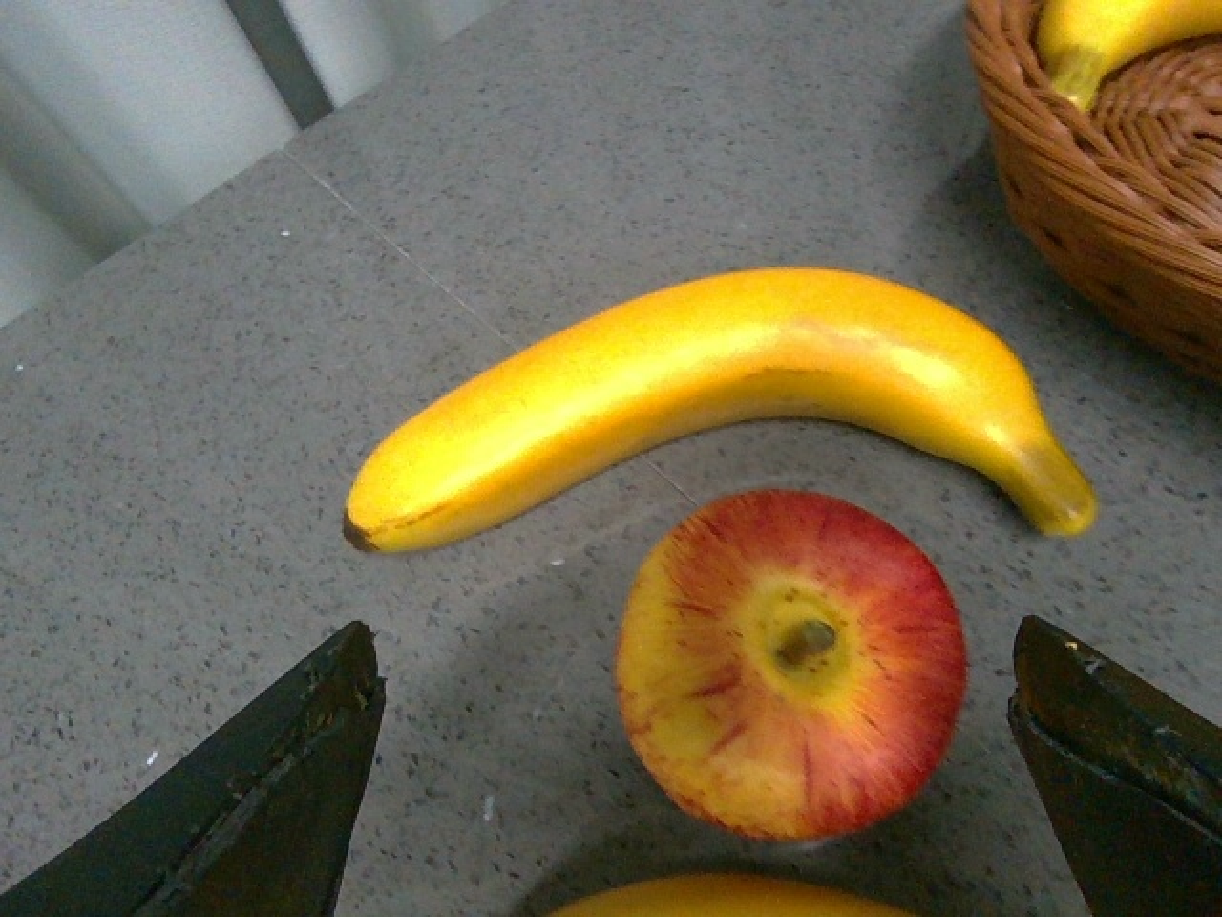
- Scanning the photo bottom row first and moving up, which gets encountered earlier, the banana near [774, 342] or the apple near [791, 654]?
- the apple
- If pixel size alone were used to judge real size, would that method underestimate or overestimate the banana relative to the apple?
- underestimate
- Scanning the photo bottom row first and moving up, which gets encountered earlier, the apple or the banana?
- the apple
